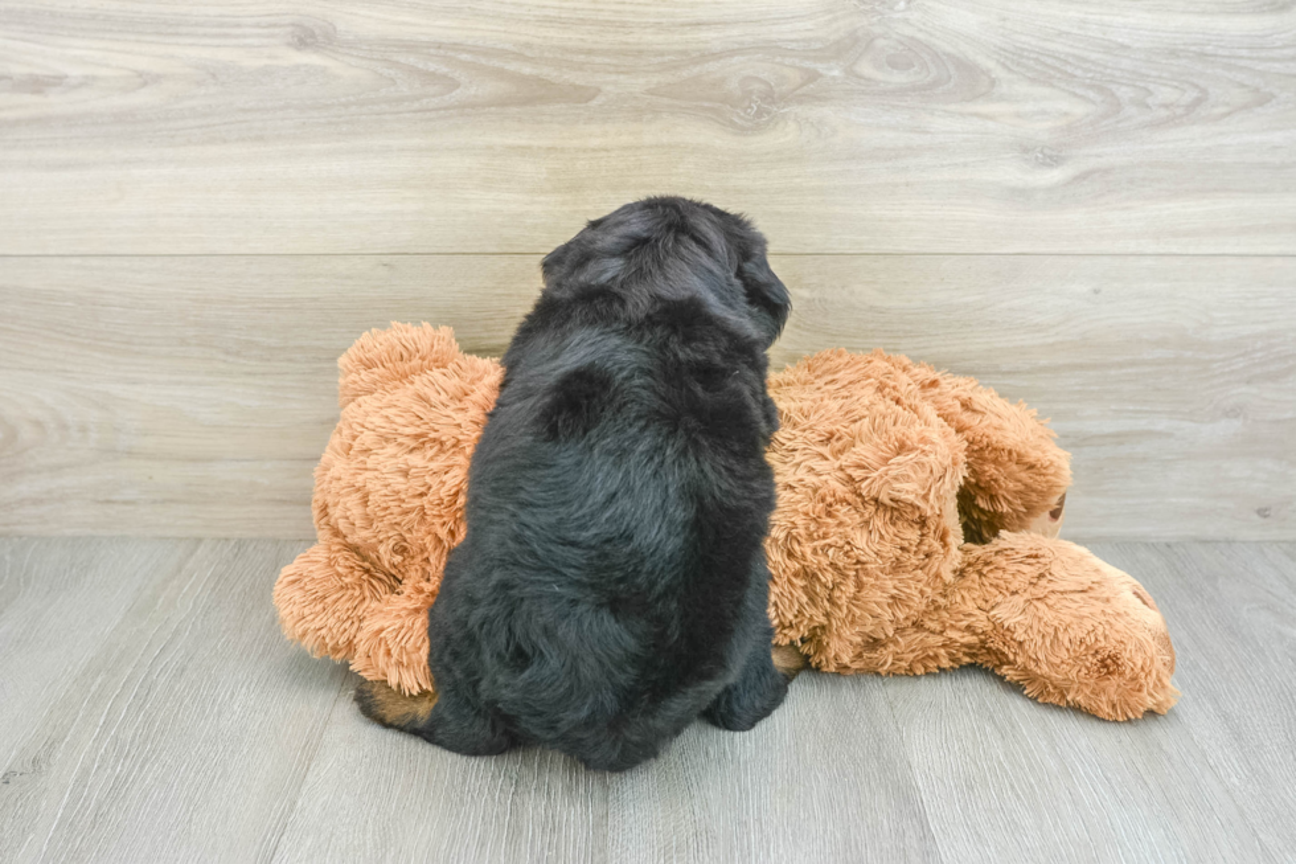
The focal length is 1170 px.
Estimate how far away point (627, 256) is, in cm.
61.6
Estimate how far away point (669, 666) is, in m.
0.563
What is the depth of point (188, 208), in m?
0.757
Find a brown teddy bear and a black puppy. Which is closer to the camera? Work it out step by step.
Brown teddy bear: pixel (844, 529), depth ≈ 63.8 cm
Black puppy: pixel (615, 503), depth ≈ 55.7 cm
Depths: 55.7 < 63.8
Closer: black puppy
